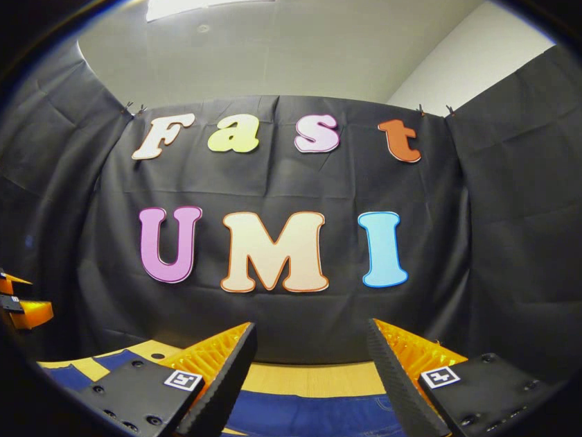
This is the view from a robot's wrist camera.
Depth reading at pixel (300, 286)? 68.5 cm
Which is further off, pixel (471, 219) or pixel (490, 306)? Pixel (471, 219)
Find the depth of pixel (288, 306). 67.0 cm
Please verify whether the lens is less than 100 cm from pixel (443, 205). Yep
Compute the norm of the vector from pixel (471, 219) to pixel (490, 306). 45.1 cm
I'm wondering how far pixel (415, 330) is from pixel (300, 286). 50.9 cm
